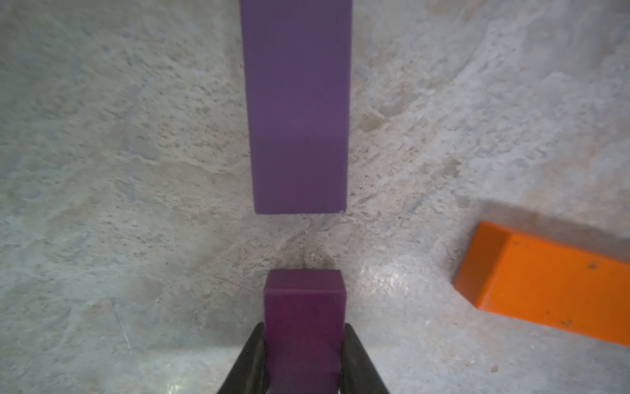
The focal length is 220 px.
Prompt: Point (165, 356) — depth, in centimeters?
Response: I'd estimate 9.6 centimeters.

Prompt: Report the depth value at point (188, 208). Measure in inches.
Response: About 3.2 inches.

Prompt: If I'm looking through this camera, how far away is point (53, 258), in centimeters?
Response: I'd say 8.5 centimeters.

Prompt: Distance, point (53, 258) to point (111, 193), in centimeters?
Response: Just about 3.7 centimeters.

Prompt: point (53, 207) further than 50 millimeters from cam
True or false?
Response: True.

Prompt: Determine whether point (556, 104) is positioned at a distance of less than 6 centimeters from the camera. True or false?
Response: False.

